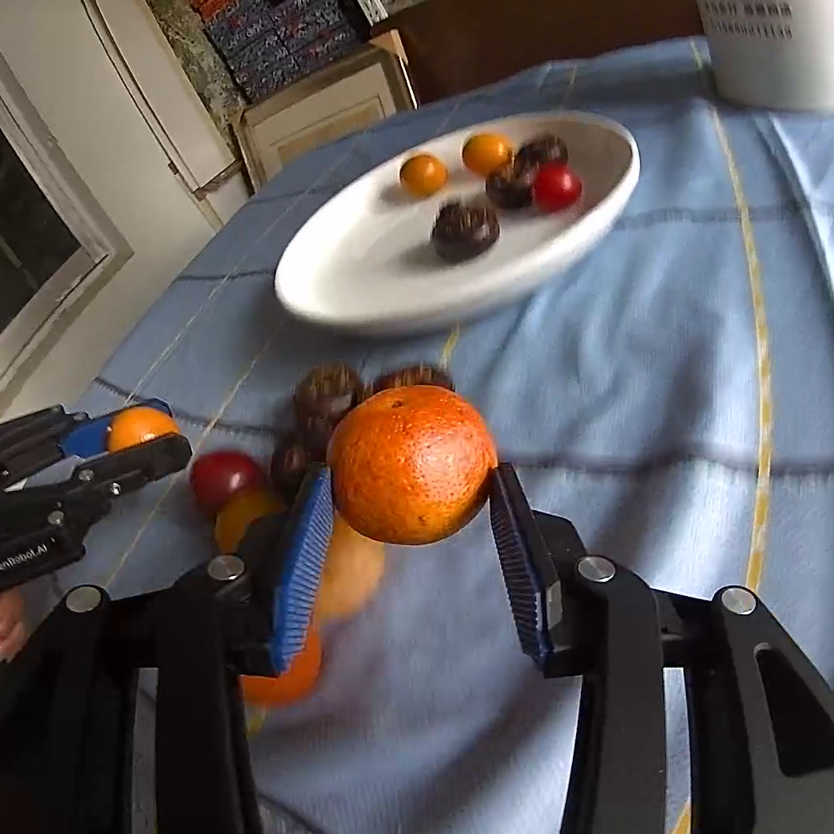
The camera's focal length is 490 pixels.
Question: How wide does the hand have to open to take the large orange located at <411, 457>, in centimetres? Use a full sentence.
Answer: The large orange located at <411, 457> has a width of 4.1 cm.

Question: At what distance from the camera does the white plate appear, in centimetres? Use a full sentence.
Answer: The white plate appears at a camera distance of 35.1 cm.

